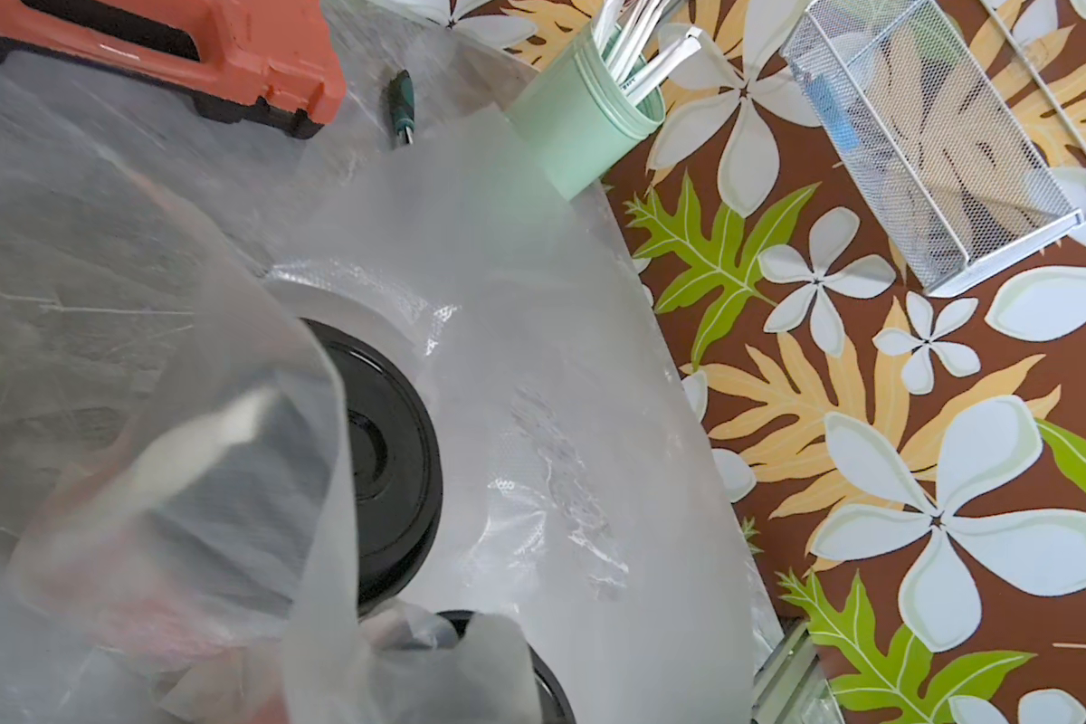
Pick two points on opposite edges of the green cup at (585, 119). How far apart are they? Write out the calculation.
Real size ~ 10.0 cm
Edges: (539, 75), (623, 155)
Size in pixels = sqrt((623 - 539)**2 + (155 - 75)**2) = 116 px
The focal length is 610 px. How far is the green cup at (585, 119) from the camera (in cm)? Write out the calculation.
Depth = focal length * real size / size in pixels = 610 * 10.0 / 116 = 52.6 cm
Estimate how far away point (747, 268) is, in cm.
75.1
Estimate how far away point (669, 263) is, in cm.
81.9
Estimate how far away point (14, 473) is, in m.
0.27
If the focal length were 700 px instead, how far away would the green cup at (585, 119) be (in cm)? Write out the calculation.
Depth = focal length * real size / size in pixels = 700 * 10.0 / 116 = 60.3 cm
